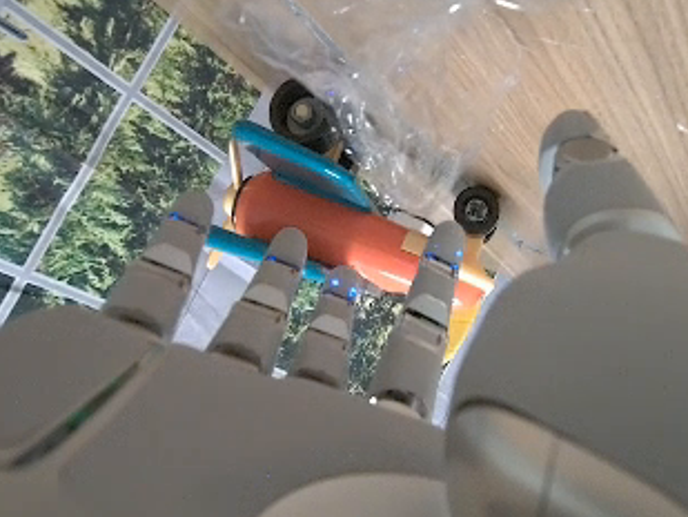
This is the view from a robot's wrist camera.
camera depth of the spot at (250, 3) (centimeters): 36.7
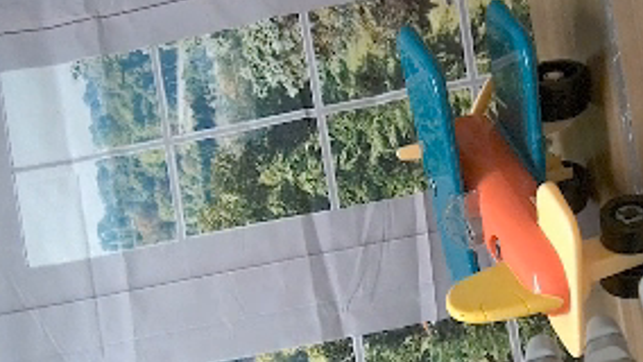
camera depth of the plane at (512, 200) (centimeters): 35.3
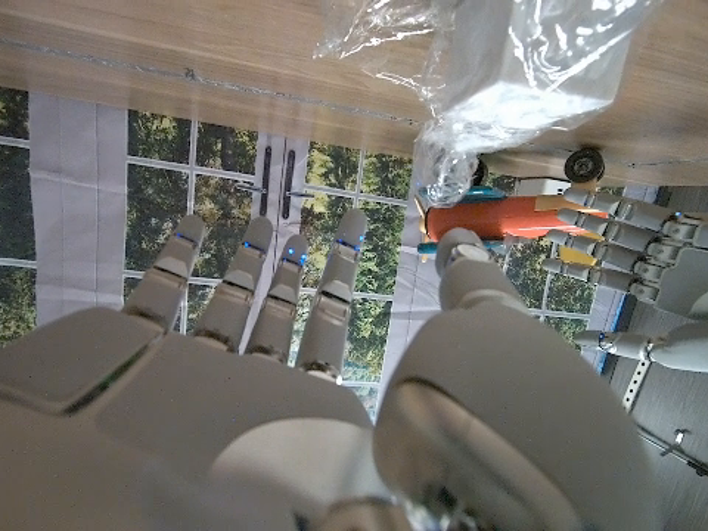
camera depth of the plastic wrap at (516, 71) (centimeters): 17.0
